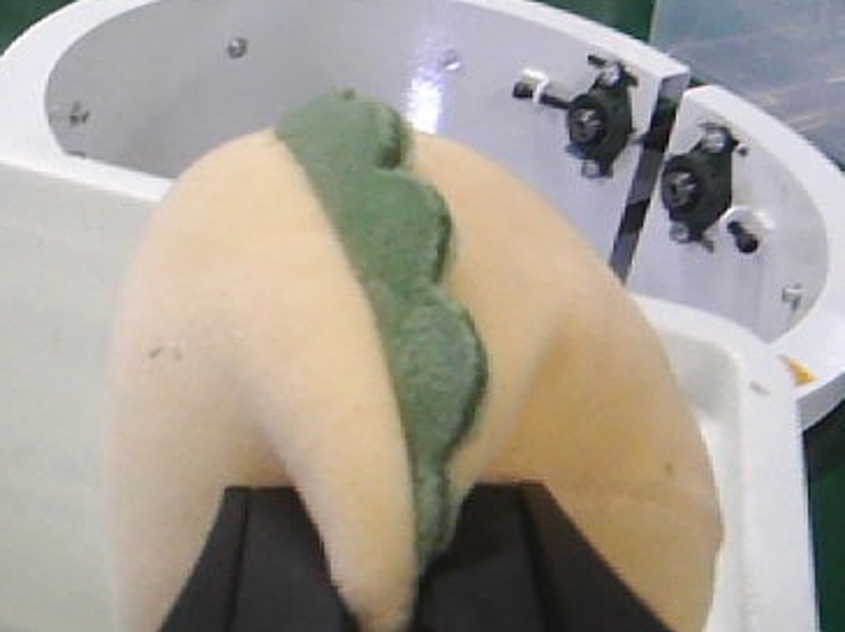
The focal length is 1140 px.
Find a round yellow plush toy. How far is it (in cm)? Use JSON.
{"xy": [364, 322], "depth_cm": 11.0}
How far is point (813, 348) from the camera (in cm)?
64.8
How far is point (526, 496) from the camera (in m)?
0.110
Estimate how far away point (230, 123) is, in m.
1.049
